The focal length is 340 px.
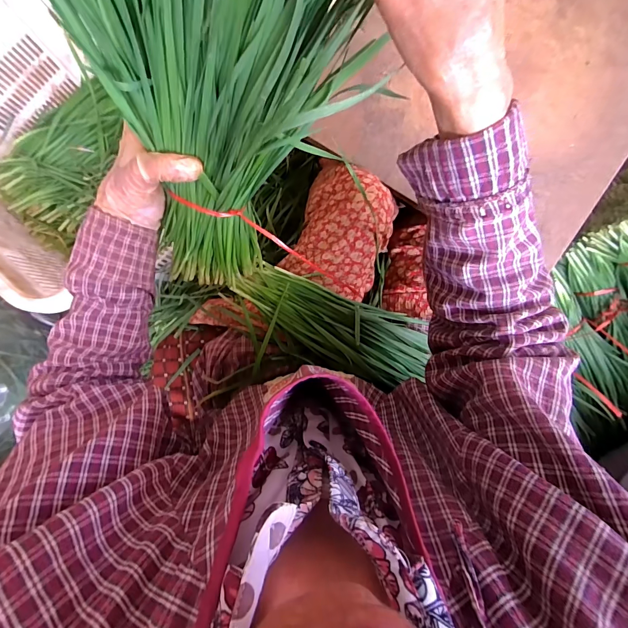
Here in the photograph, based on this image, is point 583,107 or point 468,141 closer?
point 468,141

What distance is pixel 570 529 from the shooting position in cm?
17.3

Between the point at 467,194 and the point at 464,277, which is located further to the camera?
the point at 464,277

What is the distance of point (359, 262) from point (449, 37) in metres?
0.313

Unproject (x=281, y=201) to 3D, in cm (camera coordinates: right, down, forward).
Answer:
(-6.4, -22.3, 67.8)

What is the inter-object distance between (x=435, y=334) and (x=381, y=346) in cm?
12.8

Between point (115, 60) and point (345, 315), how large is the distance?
33.0 cm

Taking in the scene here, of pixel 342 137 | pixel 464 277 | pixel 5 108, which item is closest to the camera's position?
pixel 464 277

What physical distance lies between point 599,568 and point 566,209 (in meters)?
0.455

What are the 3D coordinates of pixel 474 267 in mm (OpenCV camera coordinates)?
(120, -34, 254)

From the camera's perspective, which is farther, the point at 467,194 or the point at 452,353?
the point at 452,353

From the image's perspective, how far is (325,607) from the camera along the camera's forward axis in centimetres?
16.1

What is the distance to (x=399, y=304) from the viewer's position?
20.88 inches

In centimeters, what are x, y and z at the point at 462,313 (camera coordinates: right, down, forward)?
(12.8, 0.0, 29.2)

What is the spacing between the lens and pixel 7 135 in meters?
0.685

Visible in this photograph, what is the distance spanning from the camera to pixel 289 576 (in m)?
0.170

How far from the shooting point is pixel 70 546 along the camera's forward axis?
7.09 inches

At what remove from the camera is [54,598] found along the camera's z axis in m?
0.162

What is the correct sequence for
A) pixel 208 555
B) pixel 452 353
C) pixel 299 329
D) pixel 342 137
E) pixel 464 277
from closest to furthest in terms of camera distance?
pixel 208 555 → pixel 464 277 → pixel 452 353 → pixel 299 329 → pixel 342 137

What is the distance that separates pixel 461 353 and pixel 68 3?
0.354 metres

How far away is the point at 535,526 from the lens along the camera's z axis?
0.586ft

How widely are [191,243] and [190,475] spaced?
0.714ft

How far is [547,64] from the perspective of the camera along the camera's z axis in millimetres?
489
